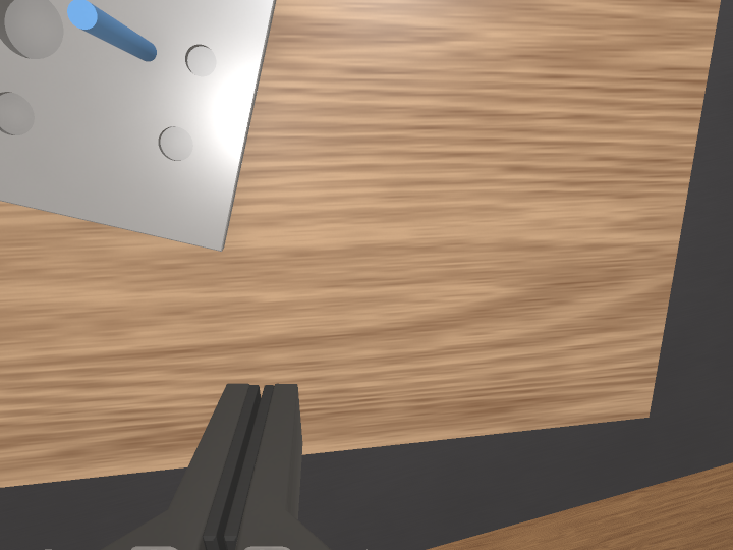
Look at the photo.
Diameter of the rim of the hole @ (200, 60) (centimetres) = 1.2 cm
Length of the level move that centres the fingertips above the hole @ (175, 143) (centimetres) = 7.1 cm
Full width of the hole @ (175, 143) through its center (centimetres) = 1.4 cm
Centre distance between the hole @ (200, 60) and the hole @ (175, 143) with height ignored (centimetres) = 3.6 cm
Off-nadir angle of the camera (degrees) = 18 degrees
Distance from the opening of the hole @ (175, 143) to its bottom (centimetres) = 0.3 cm
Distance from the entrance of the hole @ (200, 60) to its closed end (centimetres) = 0.5 cm
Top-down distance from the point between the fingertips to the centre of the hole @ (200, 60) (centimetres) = 9.5 cm
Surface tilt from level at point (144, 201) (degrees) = 0 degrees
